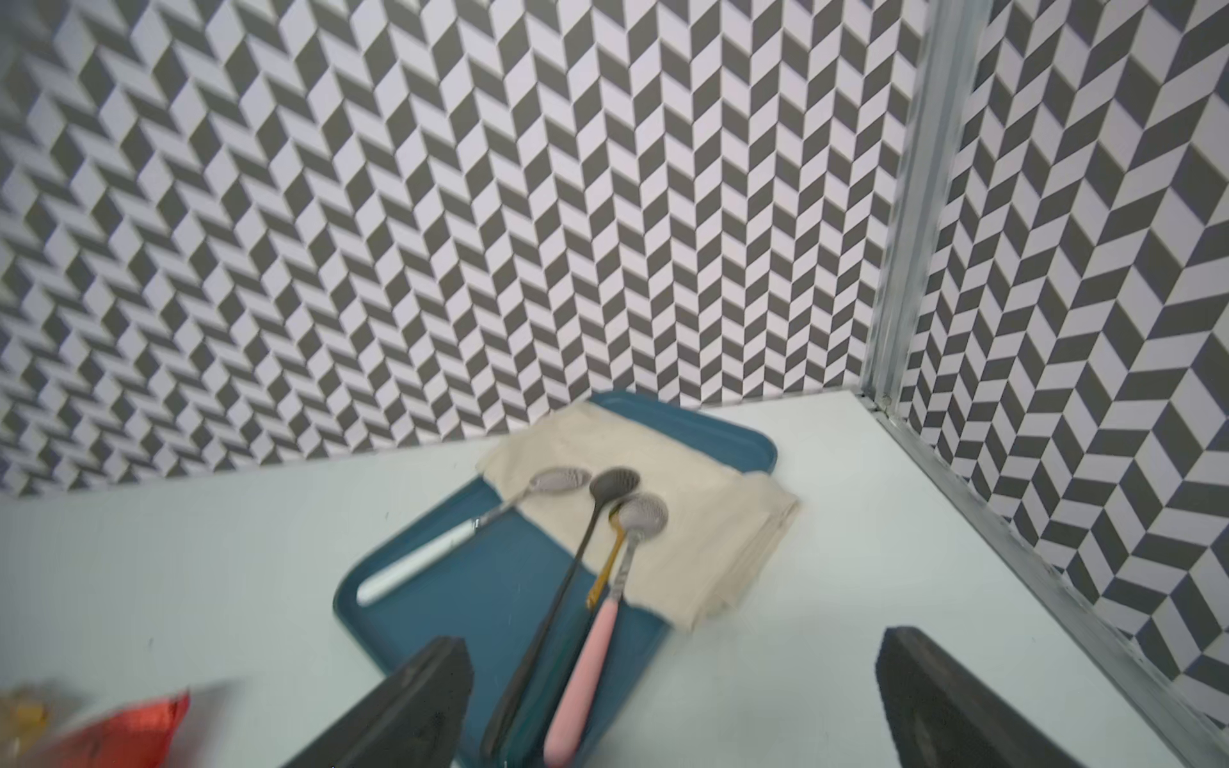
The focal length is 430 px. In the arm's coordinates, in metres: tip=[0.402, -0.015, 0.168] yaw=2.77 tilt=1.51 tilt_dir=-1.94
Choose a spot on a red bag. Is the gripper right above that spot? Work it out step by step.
Red bag: pixel (132, 727)
Where the gripper would land: below the image
Gap right in the image ~ -0.286 m
Gap up in the image ~ 0.059 m
Image right, in the arm's axes = (cos(yaw), sin(yaw)) = (cos(2.77), sin(2.77)) = (-0.932, 0.363)
Image up, in the arm's axes = (-sin(yaw), cos(yaw)) = (-0.363, -0.932)
Move = gap right * image right + gap up * image up = -0.286 * (-0.932, 0.363) + 0.059 * (-0.363, -0.932) = (0.245, -0.159) m
Goal = tip + move = (0.402, -0.015) + (0.245, -0.159) = (0.647, -0.174) m
Distance to move = sqrt(0.245**2 + (-0.159)**2) = 0.292 m
Lined up (within 0.02 m)? 0.292 >= 0.02, so no
